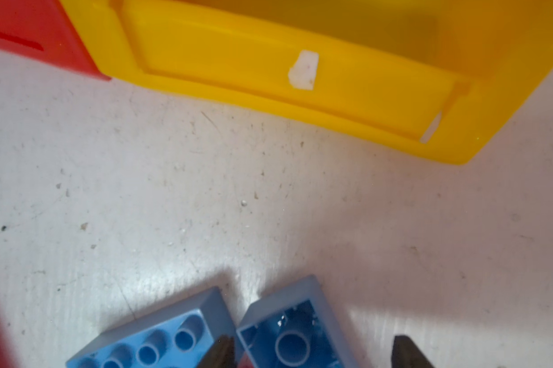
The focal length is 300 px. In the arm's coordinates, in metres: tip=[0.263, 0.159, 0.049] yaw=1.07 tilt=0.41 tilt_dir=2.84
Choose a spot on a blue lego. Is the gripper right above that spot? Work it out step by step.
Blue lego: pixel (294, 341)
Where the gripper would land: (310, 323)
Gap right in the image ≈ -0.006 m
Gap up in the image ≈ -0.008 m
Image right, in the arm's axes = (cos(yaw), sin(yaw)) = (cos(1.07), sin(1.07)) = (0.480, 0.877)
Image up, in the arm's axes = (-sin(yaw), cos(yaw)) = (-0.877, 0.480)
Move = gap right · image right + gap up · image up = -0.006 · (0.480, 0.877) + (-0.008) · (-0.877, 0.480) = (0.004, -0.009) m
New position = tip + move = (0.263, 0.159) + (0.004, -0.009) = (0.267, 0.150) m
Length of the move = √(0.004² + (-0.009)²) = 0.010 m
Lined up (within 0.02 m)? 0.010 < 0.02, so yes
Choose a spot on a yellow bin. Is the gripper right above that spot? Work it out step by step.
Yellow bin: pixel (157, 11)
Where the gripper would land: (310, 323)
Gap right in the image ≈ -0.038 m
Gap up in the image ≈ 0.093 m
Image right, in the arm's axes = (cos(yaw), sin(yaw)) = (cos(1.07), sin(1.07)) = (0.480, 0.877)
Image up, in the arm's axes = (-sin(yaw), cos(yaw)) = (-0.877, 0.480)
Move = gap right · image right + gap up · image up = -0.038 · (0.480, 0.877) + 0.093 · (-0.877, 0.480) = (-0.100, 0.011) m
New position = tip + move = (0.263, 0.159) + (-0.100, 0.011) = (0.163, 0.170) m
Length of the move = √((-0.100)² + 0.011²) = 0.101 m
Lined up (within 0.02 m)? 0.101 ≥ 0.02, so no
